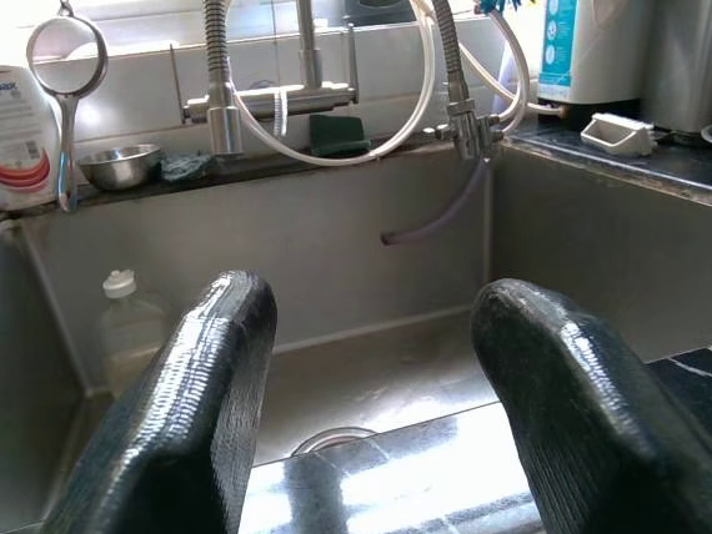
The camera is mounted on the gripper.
Input: Tell me the distance between the camera and the point at [550, 381].
[A] 2.9 cm [B] 4.6 cm [C] 7.3 cm [D] 11.6 cm
Output: C
Input: What's the z-distance of the point at [590, 112] from the camera?
[A] 18.4 cm [B] 55.3 cm [C] 95.9 cm [D] 31.9 cm
Output: B
Input: the depth at the point at [226, 240]?
[A] 22.0 cm [B] 35.1 cm [C] 89.5 cm [D] 56.1 cm
Output: D
